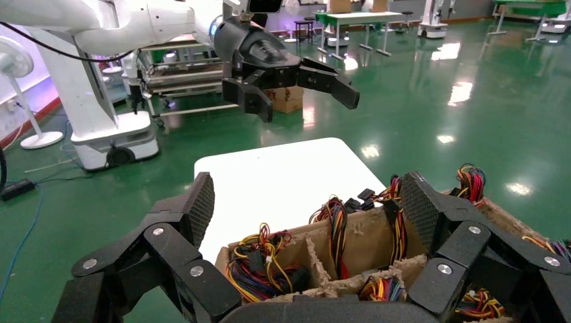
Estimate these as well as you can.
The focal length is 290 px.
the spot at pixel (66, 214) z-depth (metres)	1.78
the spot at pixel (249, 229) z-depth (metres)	0.76
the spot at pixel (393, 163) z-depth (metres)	2.18
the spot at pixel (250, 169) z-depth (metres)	0.99
